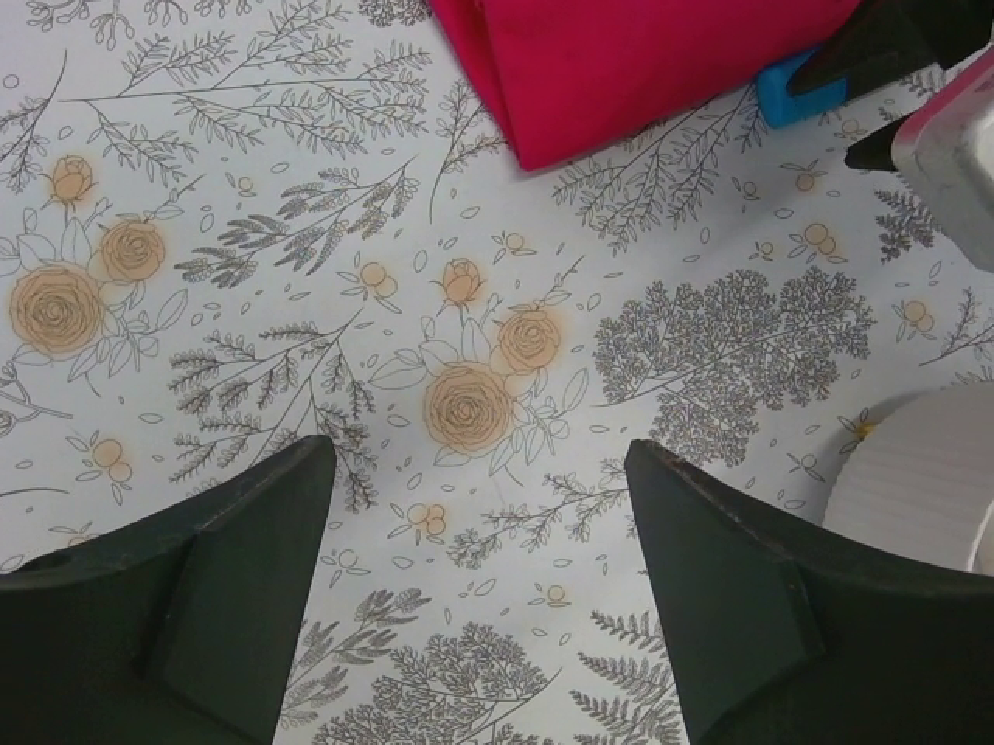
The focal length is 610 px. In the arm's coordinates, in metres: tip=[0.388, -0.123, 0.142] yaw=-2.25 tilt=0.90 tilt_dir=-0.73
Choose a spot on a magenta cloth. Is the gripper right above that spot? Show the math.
Magenta cloth: at (570, 76)
Where the gripper would land: (462, 425)
Error right in the image ≈ 0.042 m
Error up in the image ≈ 0.144 m
Image right, in the arm's axes = (cos(yaw), sin(yaw)) = (cos(-2.25), sin(-2.25)) = (-0.628, -0.778)
Image up, in the arm's axes = (-sin(yaw), cos(yaw)) = (0.778, -0.628)
Move = error right * image right + error up * image up = 0.042 * (-0.628, -0.778) + 0.144 * (0.778, -0.628) = (0.086, -0.123) m
New position = tip + move = (0.388, -0.123) + (0.086, -0.123) = (0.474, -0.246) m
Length of the move = sqrt(0.086^2 + (-0.123)^2) = 0.150 m
Lined up (within 0.02 m)? 0.150 >= 0.02, so no
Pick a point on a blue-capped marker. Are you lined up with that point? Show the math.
Blue-capped marker: at (781, 109)
Where the gripper would land: (462, 425)
Error right in the image ≈ 0.138 m
Error up in the image ≈ 0.140 m
Image right, in the arm's axes = (cos(yaw), sin(yaw)) = (cos(-2.25), sin(-2.25)) = (-0.628, -0.778)
Image up, in the arm's axes = (-sin(yaw), cos(yaw)) = (0.778, -0.628)
Move = error right * image right + error up * image up = 0.138 * (-0.628, -0.778) + 0.140 * (0.778, -0.628) = (0.022, -0.195) m
New position = tip + move = (0.388, -0.123) + (0.022, -0.195) = (0.410, -0.318) m
Length of the move = sqrt(0.022^2 + (-0.195)^2) = 0.196 m
Lined up (within 0.02 m)? 0.196 >= 0.02, so no
